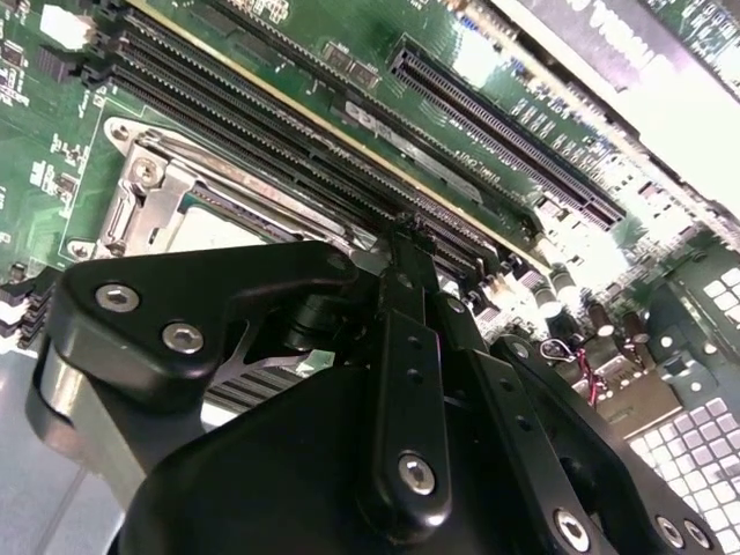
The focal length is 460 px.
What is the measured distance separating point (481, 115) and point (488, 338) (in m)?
0.100

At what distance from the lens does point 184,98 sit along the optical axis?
13.3 cm

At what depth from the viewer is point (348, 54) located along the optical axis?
0.419ft

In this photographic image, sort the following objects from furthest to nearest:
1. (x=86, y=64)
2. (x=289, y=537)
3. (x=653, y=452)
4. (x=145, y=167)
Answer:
(x=653, y=452) → (x=145, y=167) → (x=86, y=64) → (x=289, y=537)

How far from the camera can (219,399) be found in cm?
22.3

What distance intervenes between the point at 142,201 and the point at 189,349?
103 millimetres

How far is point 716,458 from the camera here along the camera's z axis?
0.496ft

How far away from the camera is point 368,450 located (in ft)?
0.218

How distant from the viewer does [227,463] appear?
60 millimetres

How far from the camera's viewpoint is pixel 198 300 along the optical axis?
0.260 feet

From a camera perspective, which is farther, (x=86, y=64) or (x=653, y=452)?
(x=653, y=452)

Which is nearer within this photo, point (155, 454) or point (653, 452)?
point (155, 454)

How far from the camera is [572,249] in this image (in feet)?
0.547

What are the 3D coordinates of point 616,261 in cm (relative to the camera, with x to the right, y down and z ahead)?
(9.3, -0.5, 17.0)

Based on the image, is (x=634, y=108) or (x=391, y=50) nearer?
(x=634, y=108)

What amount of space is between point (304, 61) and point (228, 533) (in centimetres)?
11.5

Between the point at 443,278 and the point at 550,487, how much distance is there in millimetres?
109

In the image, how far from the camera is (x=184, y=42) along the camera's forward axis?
122mm

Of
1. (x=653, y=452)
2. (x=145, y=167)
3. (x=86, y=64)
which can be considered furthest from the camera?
(x=653, y=452)

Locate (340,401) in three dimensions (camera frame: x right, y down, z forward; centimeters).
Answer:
(-0.5, 2.2, 7.9)

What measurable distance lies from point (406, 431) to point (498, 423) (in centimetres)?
2.1

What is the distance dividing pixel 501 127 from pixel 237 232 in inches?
3.60

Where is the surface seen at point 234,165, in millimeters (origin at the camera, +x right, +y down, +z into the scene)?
(-44, -35, 148)
